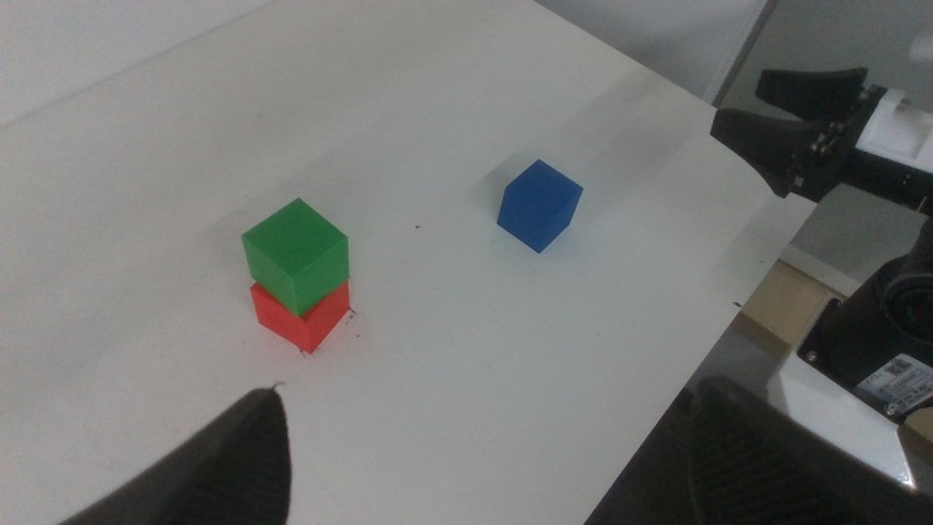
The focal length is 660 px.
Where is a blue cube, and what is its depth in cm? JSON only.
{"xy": [543, 194], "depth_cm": 56.3}
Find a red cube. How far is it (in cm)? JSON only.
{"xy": [306, 328], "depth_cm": 47.1}
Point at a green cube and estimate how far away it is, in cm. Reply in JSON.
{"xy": [296, 245], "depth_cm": 43.1}
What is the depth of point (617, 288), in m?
0.58
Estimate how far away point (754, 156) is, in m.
0.44
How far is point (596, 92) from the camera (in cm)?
73.3
